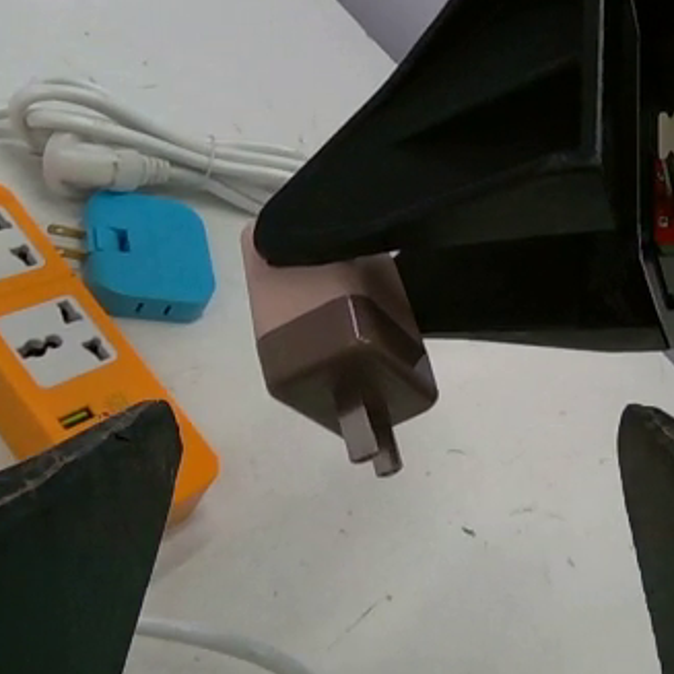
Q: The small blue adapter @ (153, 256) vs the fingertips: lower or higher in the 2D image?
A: In the 2D image, the small blue adapter @ (153, 256) appears higher than the fingertips.
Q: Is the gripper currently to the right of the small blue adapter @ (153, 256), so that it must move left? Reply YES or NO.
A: YES.
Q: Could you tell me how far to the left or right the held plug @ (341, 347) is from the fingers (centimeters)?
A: 1 centimeter to the left.
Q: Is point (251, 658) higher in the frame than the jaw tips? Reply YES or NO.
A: NO.
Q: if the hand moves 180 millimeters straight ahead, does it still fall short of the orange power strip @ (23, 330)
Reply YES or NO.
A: NO.
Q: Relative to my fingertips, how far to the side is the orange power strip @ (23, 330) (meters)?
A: 0.14 meters to the left.
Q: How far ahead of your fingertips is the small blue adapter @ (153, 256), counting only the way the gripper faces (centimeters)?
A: 18 centimeters.
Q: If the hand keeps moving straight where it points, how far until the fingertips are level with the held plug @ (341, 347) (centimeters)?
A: 2 centimeters.
